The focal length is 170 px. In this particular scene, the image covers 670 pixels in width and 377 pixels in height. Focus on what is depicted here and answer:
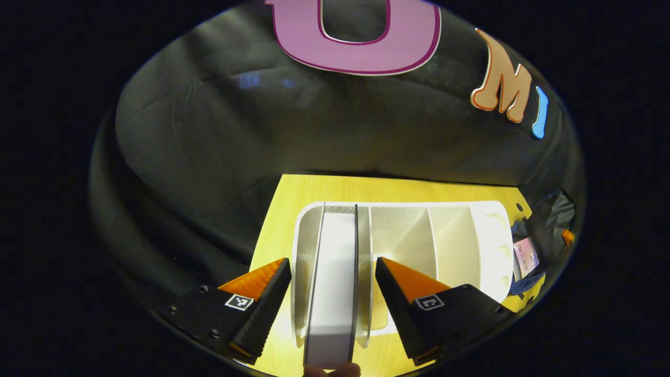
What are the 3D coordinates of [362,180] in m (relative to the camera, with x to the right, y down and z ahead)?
(0.081, -0.039, 0.491)

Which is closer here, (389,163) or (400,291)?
(400,291)

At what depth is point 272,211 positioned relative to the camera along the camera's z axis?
40.4cm

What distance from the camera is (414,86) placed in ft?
0.729

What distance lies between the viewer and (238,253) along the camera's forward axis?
1.502 ft

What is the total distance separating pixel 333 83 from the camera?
241mm

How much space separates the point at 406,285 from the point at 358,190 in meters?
0.386

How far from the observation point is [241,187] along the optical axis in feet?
1.308

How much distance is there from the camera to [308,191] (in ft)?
1.495

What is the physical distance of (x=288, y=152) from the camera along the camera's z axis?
39.0cm

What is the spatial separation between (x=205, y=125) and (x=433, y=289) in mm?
431

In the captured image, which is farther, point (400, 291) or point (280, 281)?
point (280, 281)

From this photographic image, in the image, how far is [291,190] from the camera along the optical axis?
45.4cm

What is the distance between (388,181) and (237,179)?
0.428 meters

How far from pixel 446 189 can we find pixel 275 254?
55.5 centimetres

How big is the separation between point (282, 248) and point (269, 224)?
0.078 m

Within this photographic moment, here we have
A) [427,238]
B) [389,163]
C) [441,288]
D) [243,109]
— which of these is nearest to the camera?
[441,288]

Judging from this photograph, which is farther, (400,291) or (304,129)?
(304,129)

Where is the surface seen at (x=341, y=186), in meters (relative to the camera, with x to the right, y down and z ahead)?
(0.018, -0.019, 0.473)

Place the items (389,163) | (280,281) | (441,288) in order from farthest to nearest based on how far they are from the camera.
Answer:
(389,163), (280,281), (441,288)

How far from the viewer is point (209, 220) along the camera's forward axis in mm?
355

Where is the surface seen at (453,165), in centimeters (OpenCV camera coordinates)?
(34.5, -8.9, 39.7)

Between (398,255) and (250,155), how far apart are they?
41.2cm
